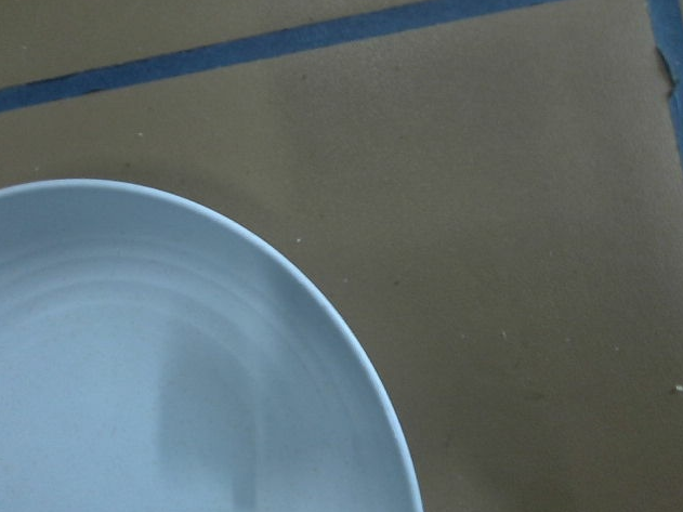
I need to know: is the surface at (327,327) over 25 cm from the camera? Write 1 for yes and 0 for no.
0
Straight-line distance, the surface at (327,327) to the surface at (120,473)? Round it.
About 9 cm.
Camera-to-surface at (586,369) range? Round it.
About 16 cm.
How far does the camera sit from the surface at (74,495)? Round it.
About 18 cm.
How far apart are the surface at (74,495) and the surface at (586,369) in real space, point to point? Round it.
About 18 cm.
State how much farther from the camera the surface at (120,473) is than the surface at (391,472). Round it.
About 3 cm.
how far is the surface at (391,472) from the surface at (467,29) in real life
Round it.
About 15 cm.
